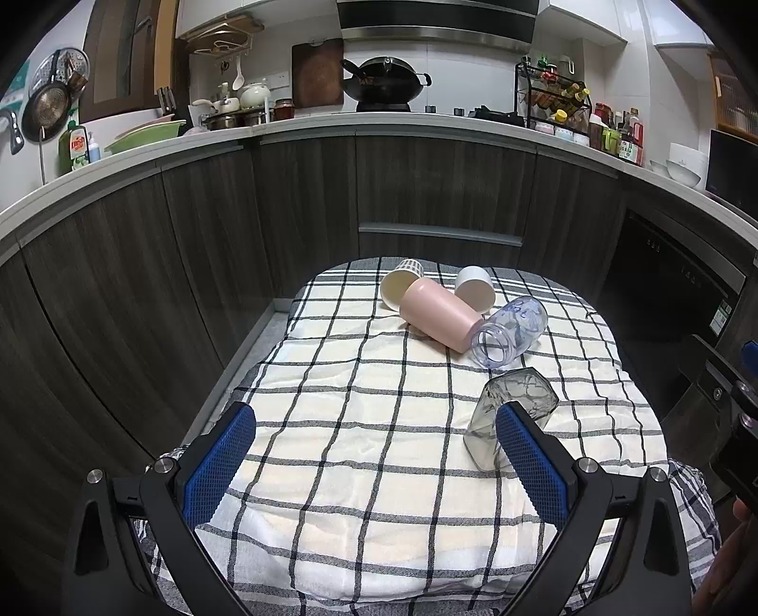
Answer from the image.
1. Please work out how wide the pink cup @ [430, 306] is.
The estimated width of the pink cup @ [430, 306] is 0.067 m.
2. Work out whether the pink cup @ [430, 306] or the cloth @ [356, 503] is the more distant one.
Seen from the camera, of the pink cup @ [430, 306] and the cloth @ [356, 503] the further one is the pink cup.
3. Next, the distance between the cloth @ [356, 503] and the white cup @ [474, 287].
Taking depth into account, the cloth @ [356, 503] and the white cup @ [474, 287] are 0.351 m apart.
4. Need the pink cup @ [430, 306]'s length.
From one end to the other, the pink cup @ [430, 306] is roughly 0.111 m.
